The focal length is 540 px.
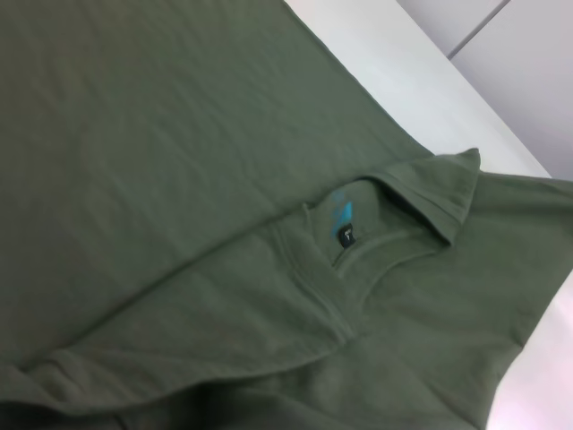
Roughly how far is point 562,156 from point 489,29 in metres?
0.223

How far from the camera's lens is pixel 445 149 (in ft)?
2.008

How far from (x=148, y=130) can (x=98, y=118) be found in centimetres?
3.1

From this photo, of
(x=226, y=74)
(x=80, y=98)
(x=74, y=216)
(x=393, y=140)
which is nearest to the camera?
(x=74, y=216)

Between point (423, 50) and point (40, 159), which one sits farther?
point (423, 50)

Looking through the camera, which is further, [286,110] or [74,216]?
[286,110]

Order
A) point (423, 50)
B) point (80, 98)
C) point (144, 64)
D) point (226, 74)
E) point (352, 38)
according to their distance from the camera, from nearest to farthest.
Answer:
point (80, 98) → point (144, 64) → point (226, 74) → point (352, 38) → point (423, 50)

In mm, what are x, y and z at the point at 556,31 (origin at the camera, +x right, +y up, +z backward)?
(398, 270, -793)

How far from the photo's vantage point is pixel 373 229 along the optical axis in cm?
41.3

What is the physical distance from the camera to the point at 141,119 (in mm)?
335

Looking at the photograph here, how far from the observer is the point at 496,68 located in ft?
2.786

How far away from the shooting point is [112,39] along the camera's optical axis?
1.195ft

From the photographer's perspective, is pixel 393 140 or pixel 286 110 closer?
pixel 286 110

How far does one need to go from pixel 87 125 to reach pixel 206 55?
0.483 feet

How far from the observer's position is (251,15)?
0.509 metres

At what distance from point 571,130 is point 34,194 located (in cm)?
79.0

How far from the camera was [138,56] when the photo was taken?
0.370m

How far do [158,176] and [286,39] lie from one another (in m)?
0.267

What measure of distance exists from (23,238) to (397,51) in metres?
0.592

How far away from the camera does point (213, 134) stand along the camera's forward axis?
0.370m

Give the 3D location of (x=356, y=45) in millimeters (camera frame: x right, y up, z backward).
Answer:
(89, 203, -642)

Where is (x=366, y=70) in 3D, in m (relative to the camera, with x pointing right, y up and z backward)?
(0.096, 0.166, -0.613)

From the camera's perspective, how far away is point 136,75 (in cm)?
35.7
